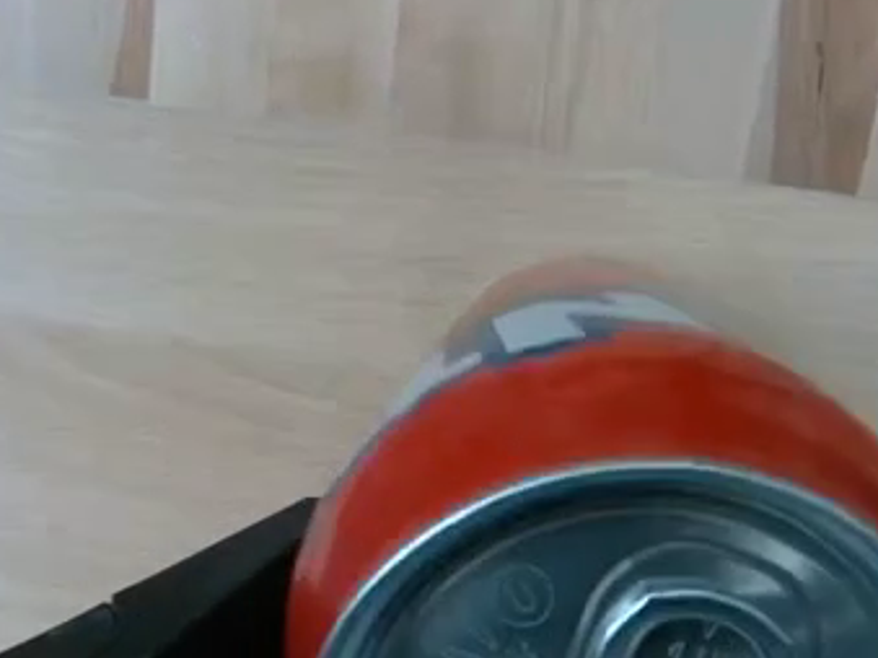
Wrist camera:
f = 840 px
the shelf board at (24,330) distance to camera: 180 mm
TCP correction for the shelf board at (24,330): Left 124 mm / up 6 mm
